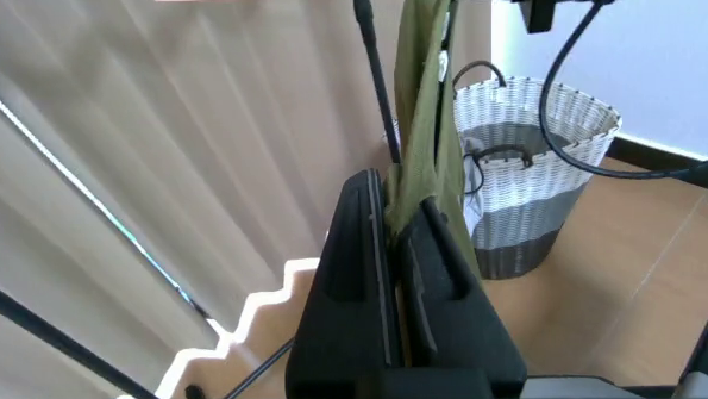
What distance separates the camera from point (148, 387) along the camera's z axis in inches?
42.87

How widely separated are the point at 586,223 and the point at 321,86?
887 millimetres

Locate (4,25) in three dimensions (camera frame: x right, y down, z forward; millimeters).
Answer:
(-561, -279, 620)

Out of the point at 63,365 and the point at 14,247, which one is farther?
the point at 63,365

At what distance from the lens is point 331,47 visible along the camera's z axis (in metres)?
1.000

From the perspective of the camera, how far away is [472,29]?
53.61 inches

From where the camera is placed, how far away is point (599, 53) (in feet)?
4.169

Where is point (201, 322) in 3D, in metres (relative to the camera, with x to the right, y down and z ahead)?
(-0.439, 0.351, 1.115)

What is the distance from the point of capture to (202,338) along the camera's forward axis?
1141 millimetres

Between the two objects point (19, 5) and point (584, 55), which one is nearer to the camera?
point (19, 5)

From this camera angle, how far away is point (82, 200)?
30.61 inches

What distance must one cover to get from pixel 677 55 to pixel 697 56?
0.045 m

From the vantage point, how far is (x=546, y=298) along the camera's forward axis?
41.14 inches

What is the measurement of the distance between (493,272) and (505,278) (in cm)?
5.1

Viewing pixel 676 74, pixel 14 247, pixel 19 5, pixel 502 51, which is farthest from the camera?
pixel 502 51

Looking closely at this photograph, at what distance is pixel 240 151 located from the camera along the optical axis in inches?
38.53

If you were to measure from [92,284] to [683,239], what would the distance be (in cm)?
155.1

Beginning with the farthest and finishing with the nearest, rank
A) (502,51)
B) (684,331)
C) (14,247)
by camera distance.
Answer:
(502,51), (684,331), (14,247)

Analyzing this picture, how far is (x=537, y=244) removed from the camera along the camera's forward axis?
1.028 m

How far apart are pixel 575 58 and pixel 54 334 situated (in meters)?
1.574

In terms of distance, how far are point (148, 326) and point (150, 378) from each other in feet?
0.525

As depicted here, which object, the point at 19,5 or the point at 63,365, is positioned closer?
the point at 19,5

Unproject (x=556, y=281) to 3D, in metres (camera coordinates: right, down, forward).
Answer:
(0.554, 0.225, 1.071)
